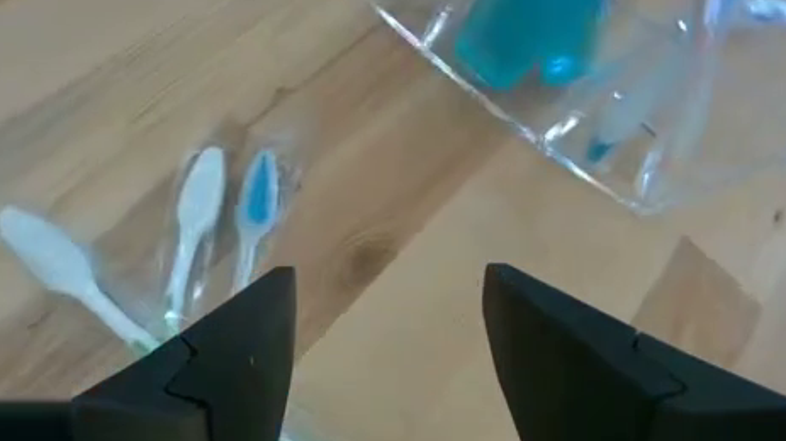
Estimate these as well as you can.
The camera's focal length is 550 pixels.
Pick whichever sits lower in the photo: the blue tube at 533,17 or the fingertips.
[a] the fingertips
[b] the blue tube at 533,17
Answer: [a]
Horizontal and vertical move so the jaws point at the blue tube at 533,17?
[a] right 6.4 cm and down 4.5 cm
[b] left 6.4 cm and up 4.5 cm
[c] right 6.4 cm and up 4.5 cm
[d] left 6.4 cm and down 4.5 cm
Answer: [c]
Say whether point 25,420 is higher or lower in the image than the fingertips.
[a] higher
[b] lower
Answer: [b]
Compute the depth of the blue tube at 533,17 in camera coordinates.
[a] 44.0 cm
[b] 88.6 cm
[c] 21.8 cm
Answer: [c]
